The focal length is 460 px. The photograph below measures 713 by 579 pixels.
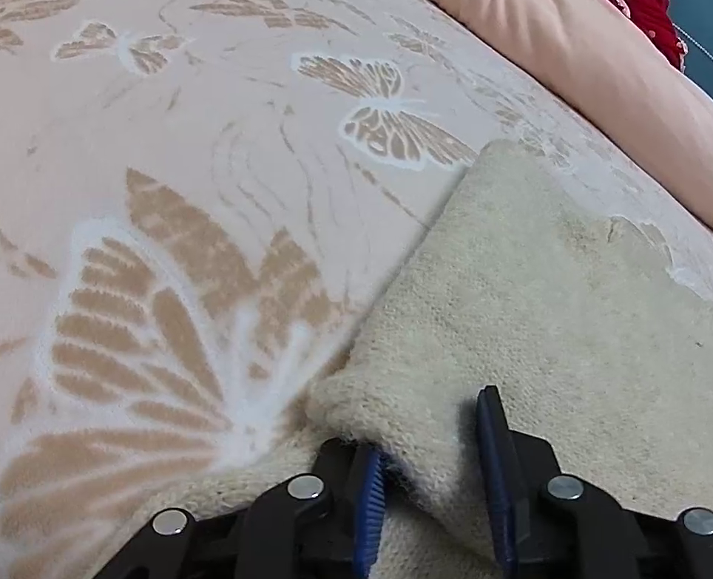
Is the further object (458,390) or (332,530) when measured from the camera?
(458,390)

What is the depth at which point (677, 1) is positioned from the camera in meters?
0.995

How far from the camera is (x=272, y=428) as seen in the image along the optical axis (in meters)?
0.102

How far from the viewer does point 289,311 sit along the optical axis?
0.416ft

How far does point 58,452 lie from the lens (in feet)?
0.246

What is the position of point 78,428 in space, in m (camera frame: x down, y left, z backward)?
(0.029, 0.060, -0.080)

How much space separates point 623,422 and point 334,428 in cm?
11.9

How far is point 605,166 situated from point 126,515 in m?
0.496

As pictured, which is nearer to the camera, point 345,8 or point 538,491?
point 538,491

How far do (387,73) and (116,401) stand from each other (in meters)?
0.273

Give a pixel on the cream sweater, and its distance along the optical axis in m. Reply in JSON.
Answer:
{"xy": [555, 279], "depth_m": 0.187}

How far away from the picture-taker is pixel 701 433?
0.546 ft

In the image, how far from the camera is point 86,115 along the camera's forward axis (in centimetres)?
13.6

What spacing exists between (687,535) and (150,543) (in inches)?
3.54

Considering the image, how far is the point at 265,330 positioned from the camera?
119mm

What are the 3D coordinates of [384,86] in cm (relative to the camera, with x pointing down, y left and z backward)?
(-12.8, -1.5, -26.8)

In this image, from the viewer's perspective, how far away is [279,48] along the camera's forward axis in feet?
0.786

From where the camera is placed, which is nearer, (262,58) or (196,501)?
(196,501)
